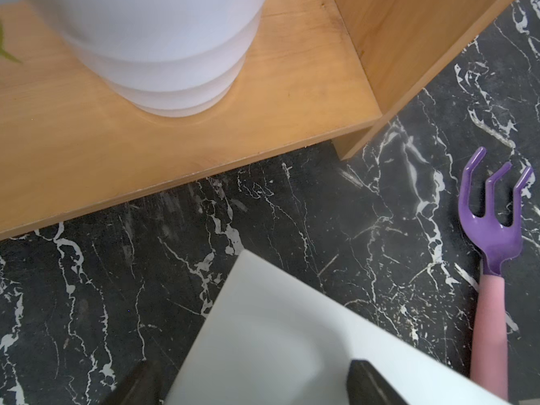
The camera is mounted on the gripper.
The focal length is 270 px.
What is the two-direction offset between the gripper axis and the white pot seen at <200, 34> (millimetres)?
left by 22mm and up by 102mm
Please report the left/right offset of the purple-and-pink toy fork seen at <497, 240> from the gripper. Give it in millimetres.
right by 226mm
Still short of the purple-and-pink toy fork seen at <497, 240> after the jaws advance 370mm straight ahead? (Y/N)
N
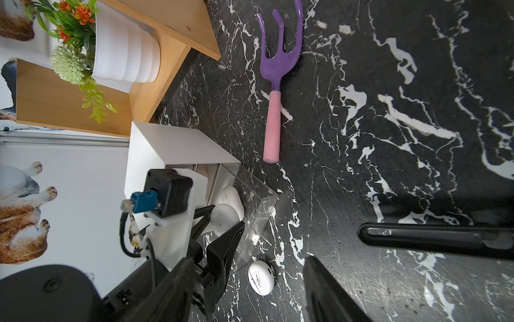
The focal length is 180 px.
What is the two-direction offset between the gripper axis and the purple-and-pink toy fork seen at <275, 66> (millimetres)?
right by 39mm and up by 88mm
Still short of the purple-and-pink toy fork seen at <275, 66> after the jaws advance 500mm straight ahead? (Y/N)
N
